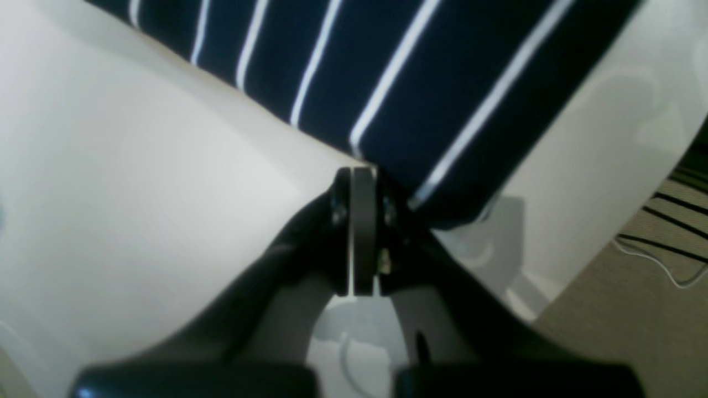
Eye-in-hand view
is pixel 222,76 behind pixel 18,186 depth-wise
a. No
b. Yes
=> a.
Work out how far pixel 702,321 is from the camera's viewpoint.
a. 164.0 cm
b. 75.2 cm
=> b.
What's the length of the vector from pixel 222,76 to pixel 18,186?
a. 37.2 cm
b. 3.6 cm
c. 17.1 cm
d. 7.8 cm
=> c.
Of pixel 259,168 and pixel 27,216, is the latter farther from the camera?
a. No
b. Yes
=> b.
What distance separates pixel 399,159 from the camera?
a. 11.7 cm
b. 7.1 cm
=> a.
